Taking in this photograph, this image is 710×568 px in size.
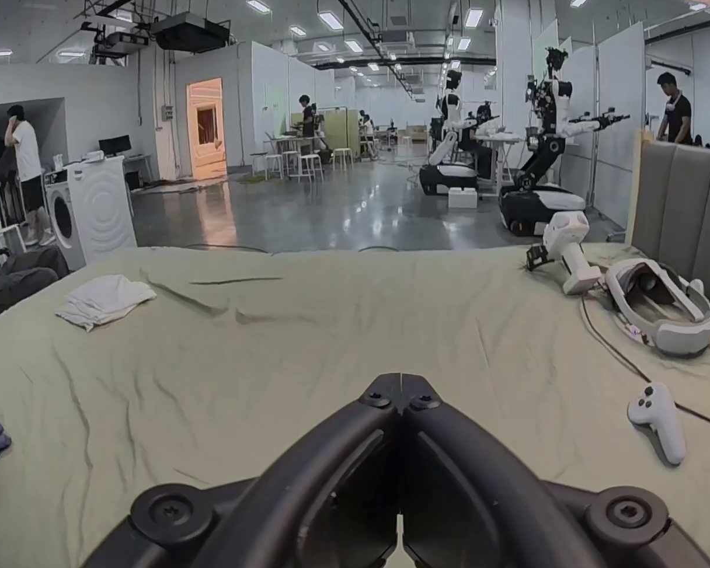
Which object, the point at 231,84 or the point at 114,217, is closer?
the point at 114,217

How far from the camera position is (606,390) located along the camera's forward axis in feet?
1.280

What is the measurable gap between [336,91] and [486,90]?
10.494ft

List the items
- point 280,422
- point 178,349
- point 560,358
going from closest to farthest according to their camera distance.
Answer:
point 280,422 → point 560,358 → point 178,349

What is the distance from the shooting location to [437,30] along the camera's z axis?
18.549 ft

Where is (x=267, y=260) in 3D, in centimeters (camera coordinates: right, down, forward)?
(-27.1, -6.8, 99.9)

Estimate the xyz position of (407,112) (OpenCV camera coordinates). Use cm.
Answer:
(103.3, -358.8, 623.8)

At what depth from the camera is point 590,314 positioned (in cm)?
56.9

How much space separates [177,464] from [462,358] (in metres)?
0.454

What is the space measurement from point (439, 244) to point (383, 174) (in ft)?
10.768

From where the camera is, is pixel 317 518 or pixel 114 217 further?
pixel 114 217

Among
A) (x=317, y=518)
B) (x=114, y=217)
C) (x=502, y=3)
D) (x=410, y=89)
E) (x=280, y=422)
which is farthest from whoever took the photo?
(x=410, y=89)

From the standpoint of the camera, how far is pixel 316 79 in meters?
6.140

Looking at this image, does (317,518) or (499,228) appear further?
(499,228)

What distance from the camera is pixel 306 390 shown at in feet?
1.613

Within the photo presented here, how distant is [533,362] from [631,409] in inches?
7.08

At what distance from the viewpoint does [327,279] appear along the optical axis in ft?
2.760

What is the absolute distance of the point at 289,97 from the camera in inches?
254.54

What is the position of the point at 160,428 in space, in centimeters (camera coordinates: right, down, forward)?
(-28.7, 21.8, 41.3)

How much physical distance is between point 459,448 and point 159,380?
1.908 feet

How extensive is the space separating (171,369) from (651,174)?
50.33 inches

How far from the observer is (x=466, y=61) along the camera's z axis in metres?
5.449

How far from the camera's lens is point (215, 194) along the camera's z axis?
492.2 centimetres
